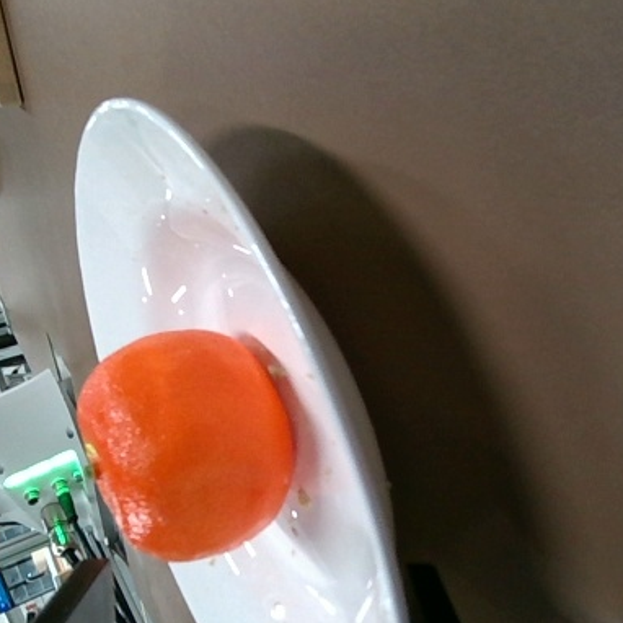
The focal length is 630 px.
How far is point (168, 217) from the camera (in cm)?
20.2
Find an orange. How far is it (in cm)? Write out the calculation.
Pixel: (185, 424)
Edge pixels: (155, 335), (224, 550)
Apparent size = √((224 - 155)² + (550 - 335)²) = 226 px
Physical size ≈ 6.7 cm
Depth = focal length · physical size / apparent size = 630 · 6.7 / 226 = 18.7 cm
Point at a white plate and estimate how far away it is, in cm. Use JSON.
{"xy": [300, 615], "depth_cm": 21.7}
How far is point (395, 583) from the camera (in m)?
0.11
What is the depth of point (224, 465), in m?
0.17
